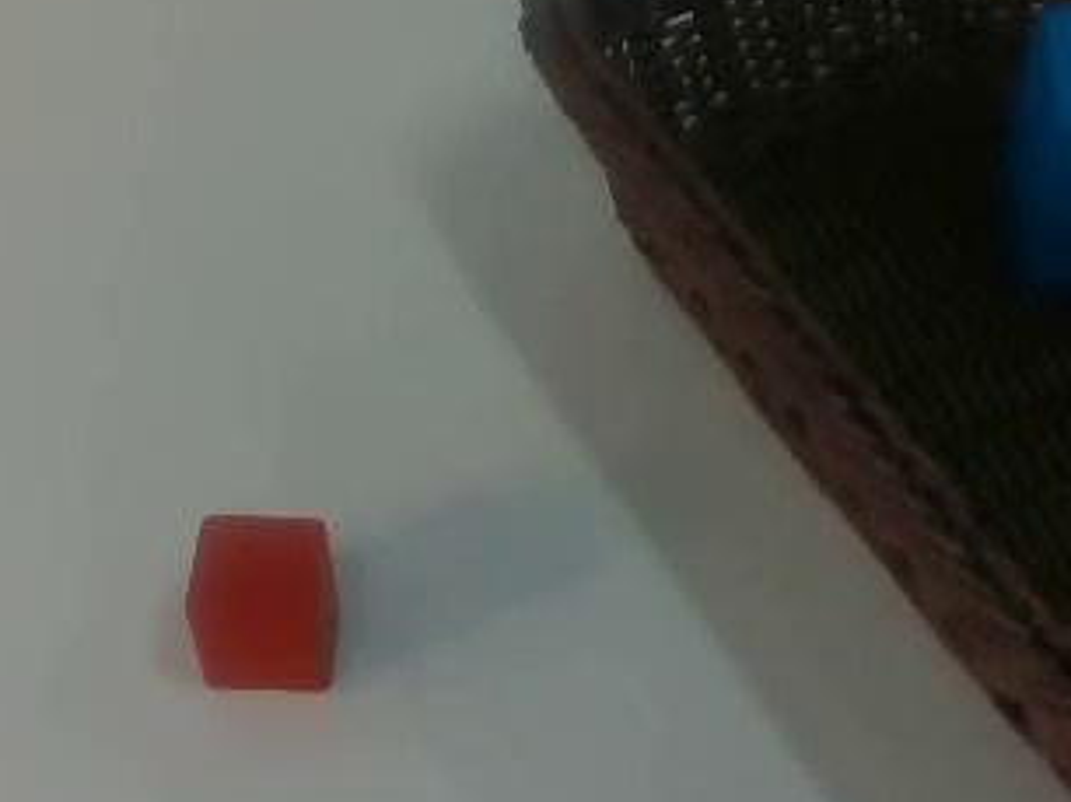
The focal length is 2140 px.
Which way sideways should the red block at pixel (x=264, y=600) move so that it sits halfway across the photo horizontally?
Right
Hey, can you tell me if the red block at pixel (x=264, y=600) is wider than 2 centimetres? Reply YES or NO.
YES
